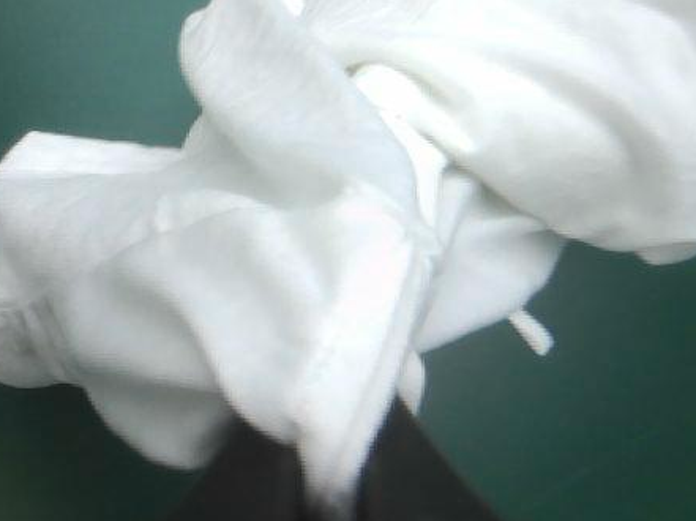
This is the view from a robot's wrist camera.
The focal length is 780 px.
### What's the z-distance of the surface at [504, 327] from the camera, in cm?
35.2

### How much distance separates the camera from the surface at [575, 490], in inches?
13.8

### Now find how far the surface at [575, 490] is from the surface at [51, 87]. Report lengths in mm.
287

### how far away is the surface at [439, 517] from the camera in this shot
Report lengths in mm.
78

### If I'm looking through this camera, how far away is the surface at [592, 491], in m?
0.352

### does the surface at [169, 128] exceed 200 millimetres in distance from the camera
Yes.

